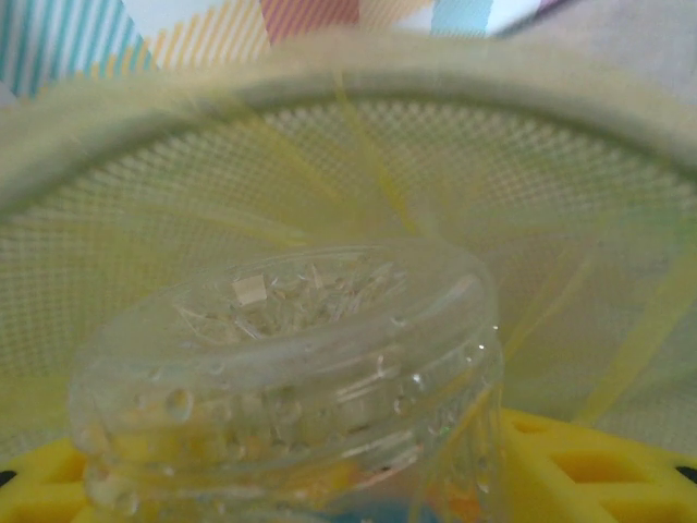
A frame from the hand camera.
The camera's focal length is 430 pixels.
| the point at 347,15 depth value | 37 centimeters |
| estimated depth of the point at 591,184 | 11 centimeters |
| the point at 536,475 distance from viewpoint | 6 centimeters |
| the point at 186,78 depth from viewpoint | 11 centimeters |
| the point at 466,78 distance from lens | 10 centimeters |
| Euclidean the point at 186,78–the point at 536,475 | 11 centimeters |
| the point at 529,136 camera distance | 10 centimeters |
